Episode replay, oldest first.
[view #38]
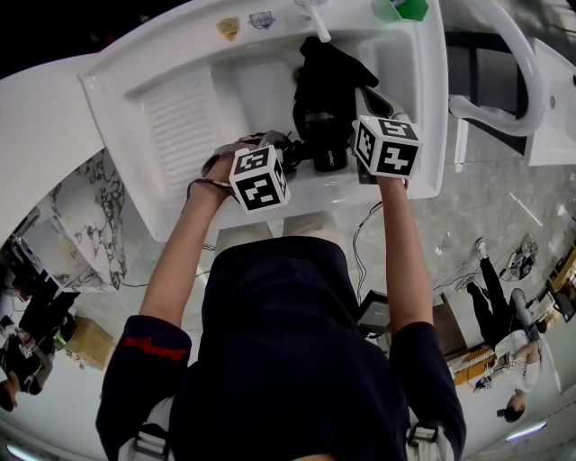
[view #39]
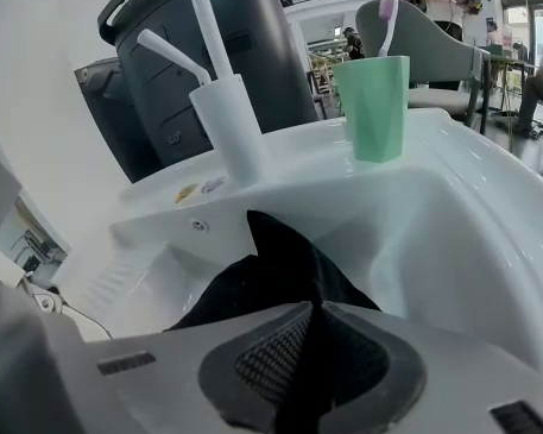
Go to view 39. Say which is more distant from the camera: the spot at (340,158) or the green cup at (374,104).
spot at (340,158)
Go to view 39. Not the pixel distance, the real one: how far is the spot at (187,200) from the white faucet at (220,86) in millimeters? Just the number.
161
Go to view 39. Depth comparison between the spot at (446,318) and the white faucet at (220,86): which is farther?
white faucet at (220,86)
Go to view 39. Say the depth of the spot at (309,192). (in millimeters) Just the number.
174
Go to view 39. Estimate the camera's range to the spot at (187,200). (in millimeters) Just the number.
257
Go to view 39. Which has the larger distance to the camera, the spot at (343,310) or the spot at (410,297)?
spot at (410,297)
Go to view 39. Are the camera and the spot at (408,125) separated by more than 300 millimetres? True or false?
false
